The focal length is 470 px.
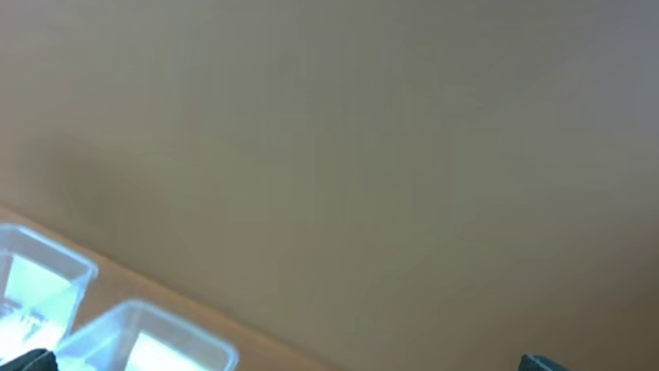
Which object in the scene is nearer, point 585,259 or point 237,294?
point 585,259

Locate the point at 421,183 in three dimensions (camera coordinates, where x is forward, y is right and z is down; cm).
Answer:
(60.9, 11.6, -0.2)

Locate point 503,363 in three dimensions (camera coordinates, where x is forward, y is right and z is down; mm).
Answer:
(635, 231, 238)

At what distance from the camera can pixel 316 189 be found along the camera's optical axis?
63.3 cm

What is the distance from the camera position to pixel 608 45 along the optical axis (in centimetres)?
54.6

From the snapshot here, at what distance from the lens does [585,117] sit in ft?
1.852

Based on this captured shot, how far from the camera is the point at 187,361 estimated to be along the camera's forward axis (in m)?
0.451

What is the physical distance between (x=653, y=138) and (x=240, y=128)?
493 mm

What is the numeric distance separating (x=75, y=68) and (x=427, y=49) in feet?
1.626

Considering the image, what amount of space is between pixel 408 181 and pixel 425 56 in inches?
6.07

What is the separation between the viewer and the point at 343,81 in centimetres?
60.1

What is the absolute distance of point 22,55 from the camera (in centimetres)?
66.9

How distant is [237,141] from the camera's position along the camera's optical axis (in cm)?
63.8

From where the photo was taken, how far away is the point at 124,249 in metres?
0.700

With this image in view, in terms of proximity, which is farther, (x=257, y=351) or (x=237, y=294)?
(x=237, y=294)

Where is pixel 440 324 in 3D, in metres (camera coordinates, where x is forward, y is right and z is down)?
(0.640, 0.149, 0.188)

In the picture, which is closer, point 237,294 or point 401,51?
point 401,51

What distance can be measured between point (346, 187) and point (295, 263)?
0.437 ft

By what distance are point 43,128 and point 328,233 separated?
467mm

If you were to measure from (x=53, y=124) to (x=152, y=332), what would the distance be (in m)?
0.413

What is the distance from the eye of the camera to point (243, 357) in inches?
23.83
